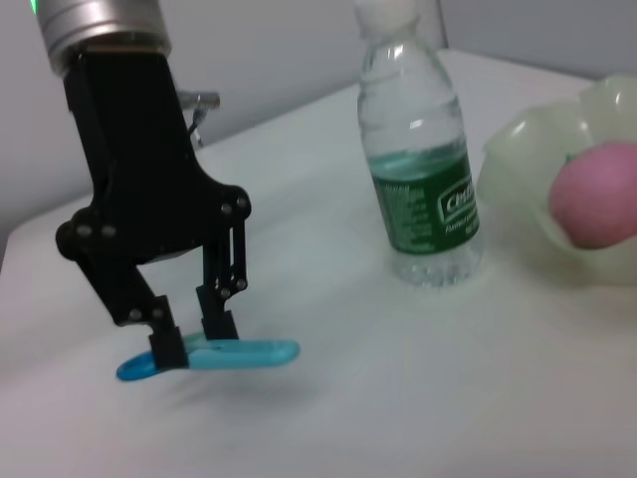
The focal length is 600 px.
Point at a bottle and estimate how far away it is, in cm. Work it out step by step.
Location: (410, 115)
Endpoints: (364, 149), (464, 132)
Size in the image = √((464 - 364)² + (149 - 132)²) = 101 px
Physical size ≈ 5.8 cm
Distance = focal length × physical size / size in the image = 600 × 5.8 / 101 = 34.5 cm
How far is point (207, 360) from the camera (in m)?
0.28
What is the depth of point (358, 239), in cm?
46.7
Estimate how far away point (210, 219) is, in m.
0.28
